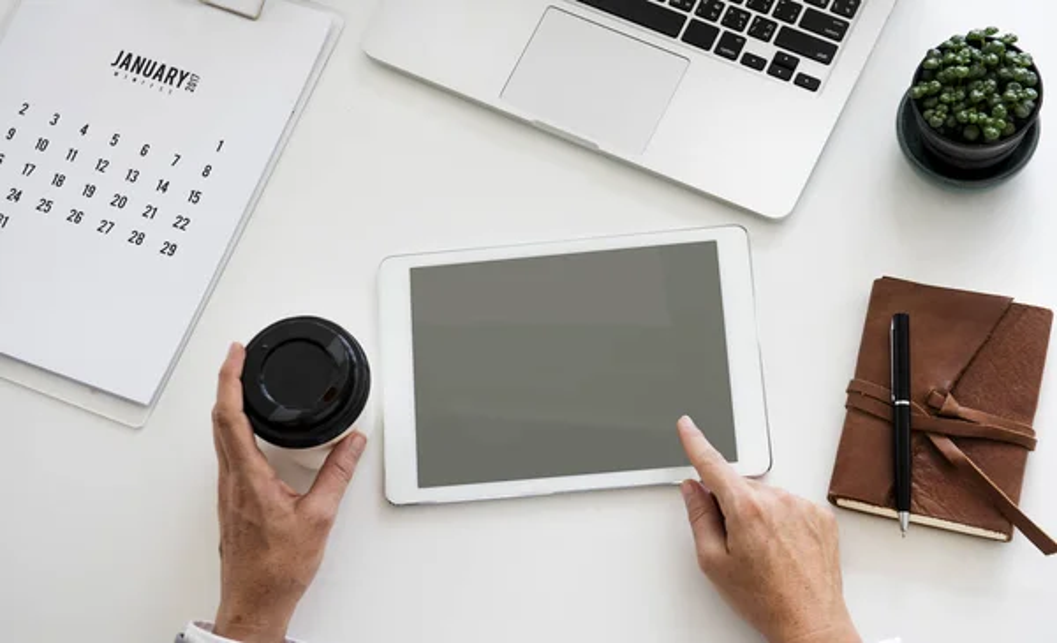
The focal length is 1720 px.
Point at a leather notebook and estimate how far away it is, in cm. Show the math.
Pixel: (948, 411)
Endpoints: (941, 527), (955, 291)
Size in the image = √((955 - 941)² + (527 - 291)²) = 236 px
True size ≈ 15.1 cm
Distance from the camera = focal length × true size / size in the image = 1720 × 15.1 / 236 = 110.1 cm
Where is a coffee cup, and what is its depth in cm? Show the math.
Pixel: (305, 386)
Endpoints: (303, 465), (307, 317)
Size in the image = √((307 - 303)² + (465 - 317)²) = 148 px
True size ≈ 9.2 cm
Distance from the camera = focal length × true size / size in the image = 1720 × 9.2 / 148 = 106.9 cm
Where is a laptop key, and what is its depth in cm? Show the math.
Pixel: (805, 44)
Endpoints: (779, 34), (835, 55)
Size in the image = √((835 - 779)² + (55 - 34)²) = 60 px
True size ≈ 4.0 cm
Distance from the camera = focal length × true size / size in the image = 1720 × 4.0 / 60 = 114.7 cm
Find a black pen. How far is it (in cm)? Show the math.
Pixel: (901, 414)
Endpoints: (901, 312), (904, 536)
Size in the image = √((904 - 901)² + (536 - 312)²) = 224 px
True size ≈ 14.3 cm
Distance from the camera = focal length × true size / size in the image = 1720 × 14.3 / 224 = 109.8 cm
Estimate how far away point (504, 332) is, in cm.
114.5
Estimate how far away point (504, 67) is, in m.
1.197
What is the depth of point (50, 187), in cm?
120.9
